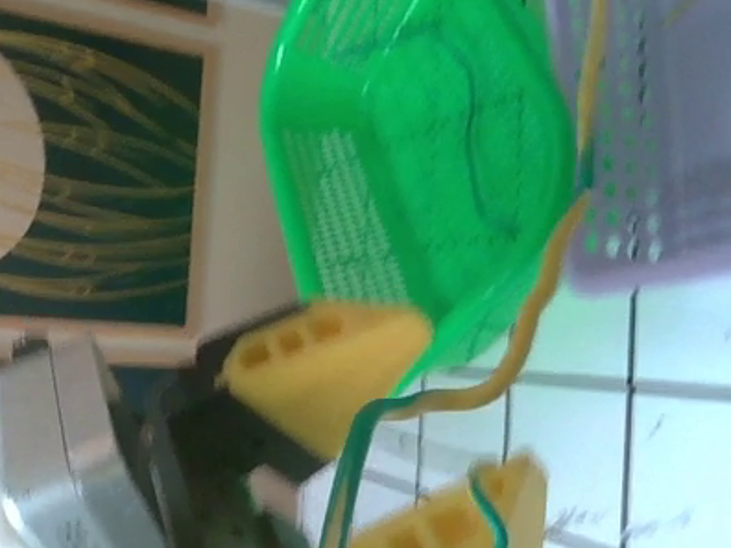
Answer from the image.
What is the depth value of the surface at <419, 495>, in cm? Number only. 59.0
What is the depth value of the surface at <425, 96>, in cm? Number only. 63.2
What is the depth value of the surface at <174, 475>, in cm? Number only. 19.8
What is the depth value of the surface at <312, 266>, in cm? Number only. 59.2
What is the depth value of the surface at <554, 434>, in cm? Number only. 47.8
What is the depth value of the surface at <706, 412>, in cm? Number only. 39.4
